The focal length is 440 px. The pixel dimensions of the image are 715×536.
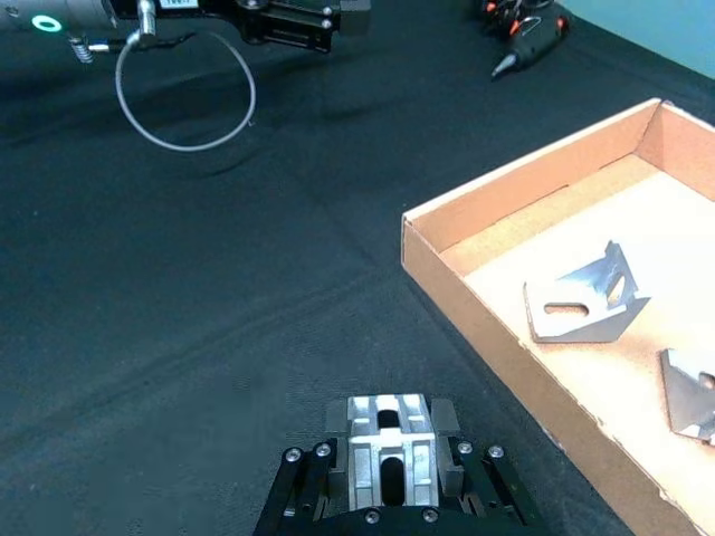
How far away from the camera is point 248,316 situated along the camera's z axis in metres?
0.240

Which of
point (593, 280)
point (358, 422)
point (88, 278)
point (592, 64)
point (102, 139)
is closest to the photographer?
point (358, 422)

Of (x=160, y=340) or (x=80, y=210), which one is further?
(x=80, y=210)

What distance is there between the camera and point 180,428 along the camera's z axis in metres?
0.203

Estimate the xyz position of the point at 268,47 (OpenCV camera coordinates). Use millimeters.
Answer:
(-86, -218, 431)

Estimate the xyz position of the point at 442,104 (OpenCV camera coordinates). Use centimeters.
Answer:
(7.1, -13.5, 36.1)

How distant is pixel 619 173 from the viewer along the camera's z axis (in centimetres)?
29.7

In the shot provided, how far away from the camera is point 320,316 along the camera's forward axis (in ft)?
0.780

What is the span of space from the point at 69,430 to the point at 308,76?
0.327 meters

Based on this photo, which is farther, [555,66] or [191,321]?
[555,66]

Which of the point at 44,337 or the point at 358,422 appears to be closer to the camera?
the point at 358,422

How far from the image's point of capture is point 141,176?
31.6 cm

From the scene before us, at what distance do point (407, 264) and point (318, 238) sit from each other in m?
0.060

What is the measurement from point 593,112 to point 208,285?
0.319m

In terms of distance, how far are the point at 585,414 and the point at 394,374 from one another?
0.279 feet

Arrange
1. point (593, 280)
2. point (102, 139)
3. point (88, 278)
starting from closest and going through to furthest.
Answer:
point (593, 280) → point (88, 278) → point (102, 139)

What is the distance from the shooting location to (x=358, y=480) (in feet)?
0.466

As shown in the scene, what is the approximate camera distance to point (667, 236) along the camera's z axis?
0.858 ft

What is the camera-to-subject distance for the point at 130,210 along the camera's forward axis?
0.295 metres

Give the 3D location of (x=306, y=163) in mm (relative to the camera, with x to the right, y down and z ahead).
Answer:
(-36, -76, 319)

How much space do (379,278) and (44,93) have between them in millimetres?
365

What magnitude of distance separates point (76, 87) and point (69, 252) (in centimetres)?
21.1

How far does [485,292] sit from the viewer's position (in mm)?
241
